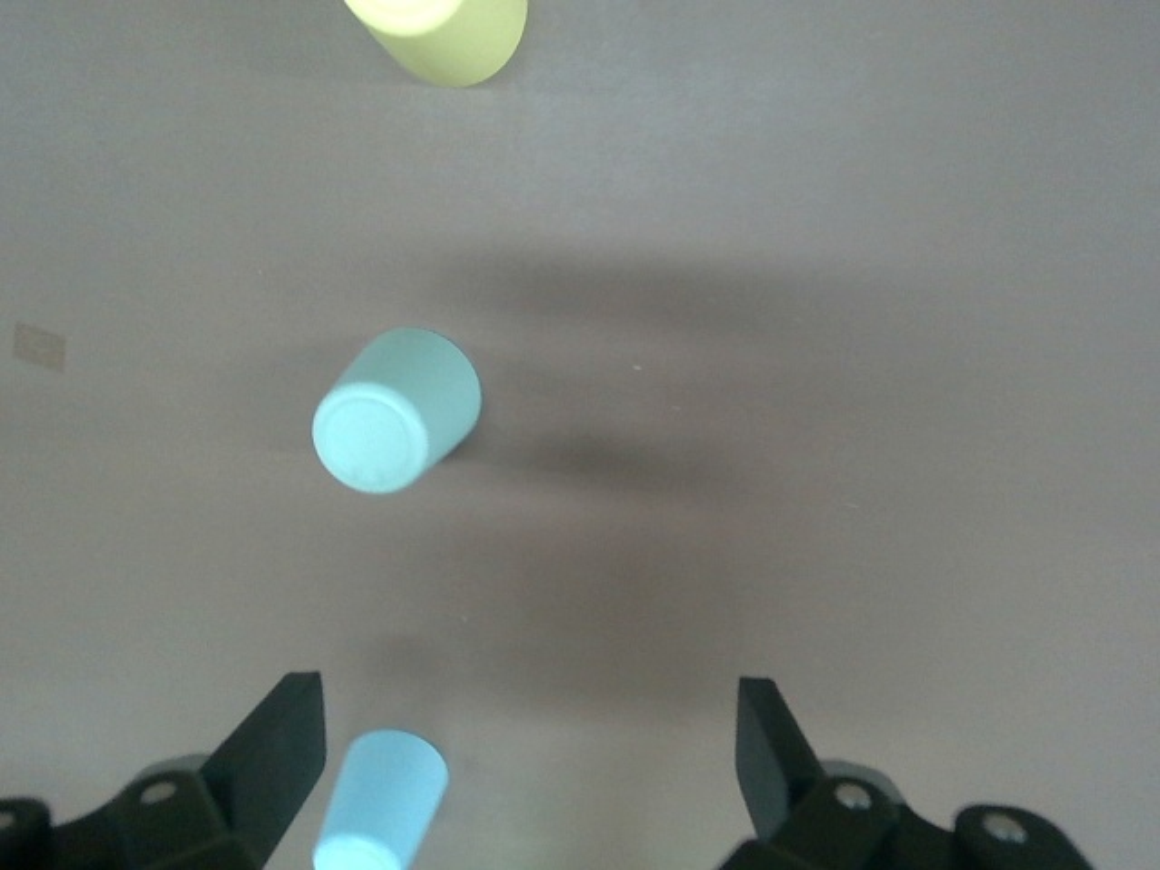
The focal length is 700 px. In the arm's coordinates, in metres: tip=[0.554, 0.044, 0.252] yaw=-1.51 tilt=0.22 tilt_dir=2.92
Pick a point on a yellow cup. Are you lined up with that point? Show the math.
Yellow cup: pixel (454, 44)
Going straight down, the gripper lands at: (588, 399)
Error right in the image ~ -0.053 m
Error up in the image ~ 0.173 m
Image right, in the arm's axes = (cos(yaw), sin(yaw)) = (cos(-1.51), sin(-1.51)) = (0.061, -0.998)
Image up, in the arm's axes = (-sin(yaw), cos(yaw)) = (0.998, 0.061)
Move = error right * image right + error up * image up = -0.053 * (0.061, -0.998) + 0.173 * (0.998, 0.061) = (0.169, 0.063) m
Target = tip + move = (0.554, 0.044) + (0.169, 0.063) = (0.723, 0.107) m
Length of the move = sqrt(0.169**2 + 0.063**2) = 0.180 m
Lined up (within 0.02 m)? 0.180 >= 0.02, so no
